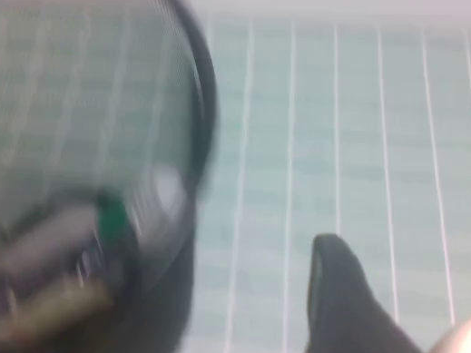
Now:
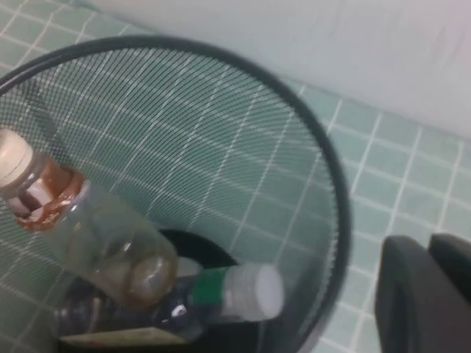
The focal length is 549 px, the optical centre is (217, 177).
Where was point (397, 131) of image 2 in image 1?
[270, 43]
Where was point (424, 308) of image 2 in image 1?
on the gripper
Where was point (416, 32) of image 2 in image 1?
out of view
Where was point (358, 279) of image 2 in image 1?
[267, 188]
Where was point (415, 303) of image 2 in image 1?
on the gripper
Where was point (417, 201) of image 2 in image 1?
[306, 102]
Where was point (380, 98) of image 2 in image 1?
[243, 10]
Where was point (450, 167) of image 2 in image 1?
[328, 63]
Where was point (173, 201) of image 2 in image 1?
[62, 166]
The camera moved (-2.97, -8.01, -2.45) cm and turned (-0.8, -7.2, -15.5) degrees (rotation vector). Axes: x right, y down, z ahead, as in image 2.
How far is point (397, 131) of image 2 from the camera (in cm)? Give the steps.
Same point in image 1: (270, 43)
Lens distortion: small
With the camera's turn undone = (270, 43) rotated by (0.8, 7.2, 15.5) degrees = (377, 61)
Shift in y = 61 - 131 = -70 px
Pixels from centre = 61 - 177 = -116 px
Depth = (focal length * move down - pixels from centre * move ahead) / shift = (549 * (-8.01) - (-116) * (-2.45)) / (-70) = (-4397.49 - 284.2) / (-70) = -4681.69 / (-70) = 66.9 cm
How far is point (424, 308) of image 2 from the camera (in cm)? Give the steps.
Same point in image 1: it moves with the camera, so can't triangulate
Depth: about 8.6 cm
